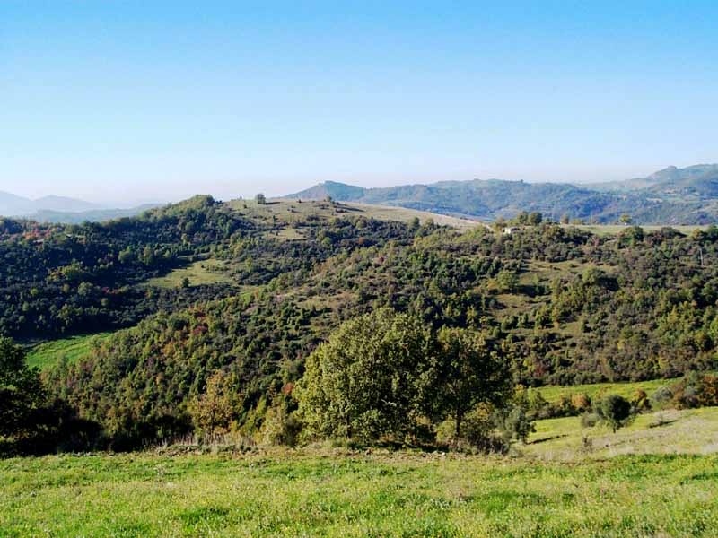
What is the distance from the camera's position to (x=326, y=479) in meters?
13.2

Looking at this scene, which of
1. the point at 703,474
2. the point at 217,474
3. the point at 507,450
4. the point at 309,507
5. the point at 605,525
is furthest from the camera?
the point at 507,450

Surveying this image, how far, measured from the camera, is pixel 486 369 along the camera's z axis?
27500 mm

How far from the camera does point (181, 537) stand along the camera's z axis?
7812 mm

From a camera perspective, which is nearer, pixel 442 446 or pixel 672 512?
pixel 672 512

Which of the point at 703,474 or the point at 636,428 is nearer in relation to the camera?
the point at 703,474

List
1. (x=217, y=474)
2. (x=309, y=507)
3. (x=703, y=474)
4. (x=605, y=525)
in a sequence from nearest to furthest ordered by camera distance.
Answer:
(x=605, y=525) → (x=309, y=507) → (x=703, y=474) → (x=217, y=474)

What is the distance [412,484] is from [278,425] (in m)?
21.6

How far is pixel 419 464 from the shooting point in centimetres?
1602

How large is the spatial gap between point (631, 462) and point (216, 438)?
58.5ft

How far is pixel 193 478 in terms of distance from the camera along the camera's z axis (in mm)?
13812

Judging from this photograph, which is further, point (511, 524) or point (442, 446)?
point (442, 446)

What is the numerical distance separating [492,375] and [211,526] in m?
22.7

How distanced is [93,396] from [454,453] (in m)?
76.2

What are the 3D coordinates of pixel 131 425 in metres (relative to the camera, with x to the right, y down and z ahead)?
(-16.91, 11.64, 31.73)

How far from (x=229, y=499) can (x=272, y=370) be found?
69.0 meters

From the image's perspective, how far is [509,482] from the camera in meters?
12.0

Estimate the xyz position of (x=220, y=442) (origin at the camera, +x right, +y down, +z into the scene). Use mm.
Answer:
(-6598, 8264, 20312)

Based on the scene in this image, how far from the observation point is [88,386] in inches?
3081

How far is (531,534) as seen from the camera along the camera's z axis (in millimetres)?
7195

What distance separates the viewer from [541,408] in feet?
213

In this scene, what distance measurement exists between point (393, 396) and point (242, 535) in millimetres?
18681

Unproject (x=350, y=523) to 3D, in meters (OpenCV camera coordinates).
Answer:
(-0.17, 4.93, 8.27)
